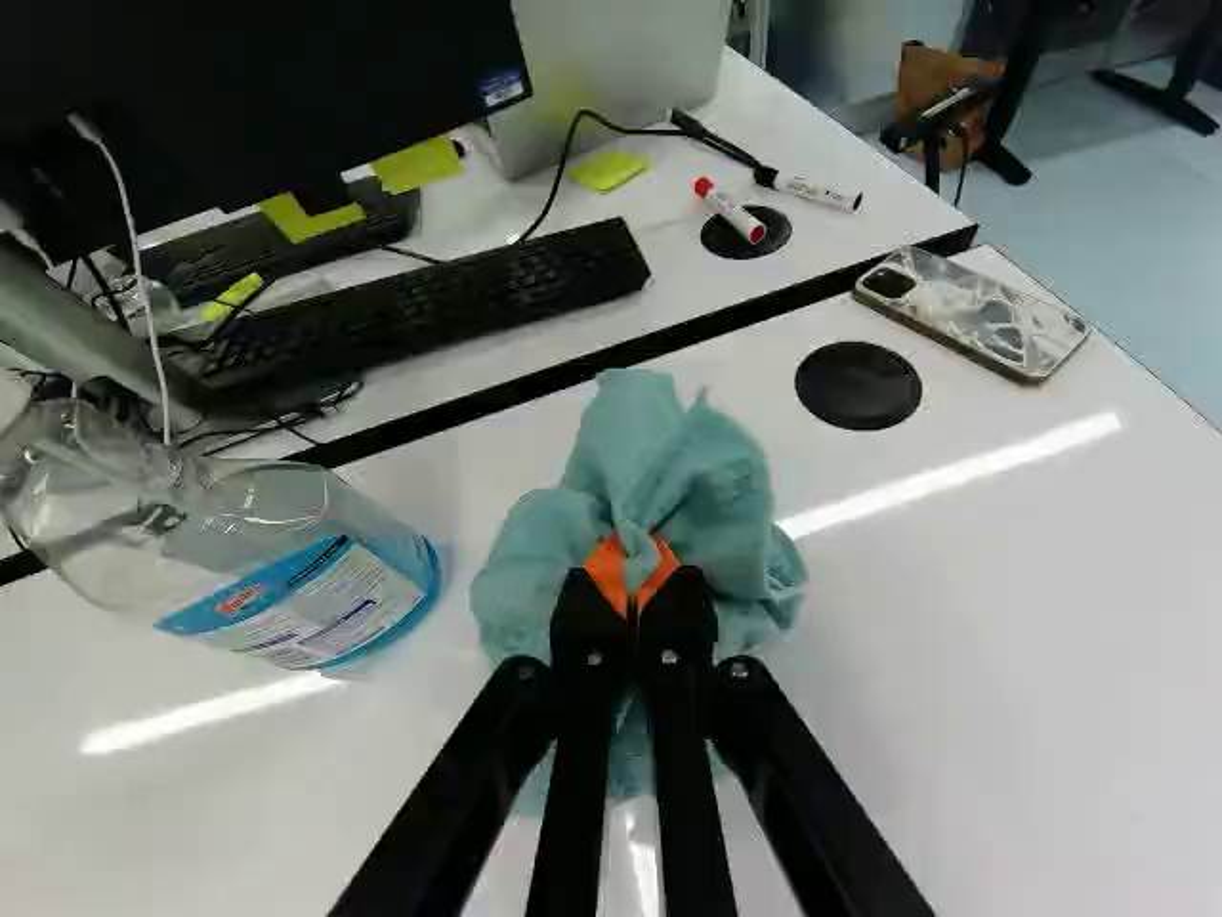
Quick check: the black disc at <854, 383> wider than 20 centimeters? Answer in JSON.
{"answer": false}
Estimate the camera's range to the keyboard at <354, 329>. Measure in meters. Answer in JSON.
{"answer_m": 0.430}
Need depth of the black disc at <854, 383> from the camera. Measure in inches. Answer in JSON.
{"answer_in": 13.8}
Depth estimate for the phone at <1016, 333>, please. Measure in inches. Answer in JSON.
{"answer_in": 13.5}
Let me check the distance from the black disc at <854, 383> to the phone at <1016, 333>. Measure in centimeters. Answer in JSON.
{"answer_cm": 12.7}
